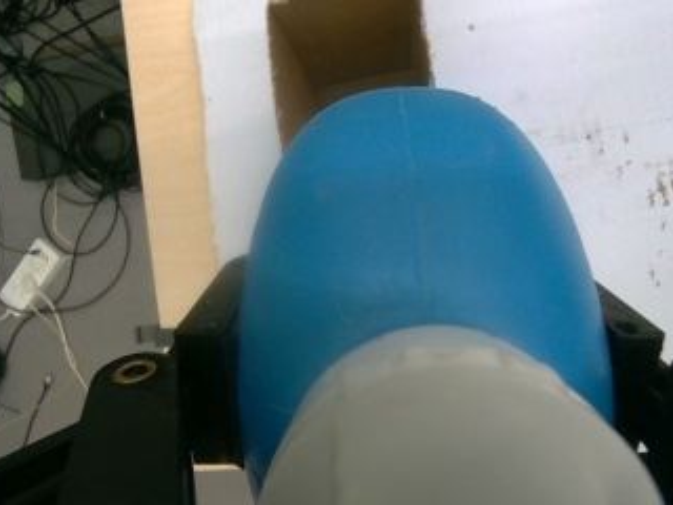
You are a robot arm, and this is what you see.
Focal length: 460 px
Find the distance between the bottle at (415, 261) and the camera.
(A) 8.5 inches
(B) 4.9 inches
(C) 2.8 inches
-> C
Depth to the spot at (15, 438), please.
(A) 98.7 inches
(B) 52.1 inches
-> B
With the spot at (306, 276) as zero, what's the depth of the spot at (99, 182)?
(A) 21.2 inches
(B) 30.9 inches
(C) 45.1 inches
(D) 65.8 inches
-> C
The bottle at (415, 261) to the spot at (9, 463), how far?
(A) 2.6 inches
(B) 5.0 inches
-> A
Find the depth of the spot at (9, 463).
(A) 1.6 inches
(B) 4.1 inches
(C) 2.6 inches
(D) 6.6 inches
-> C
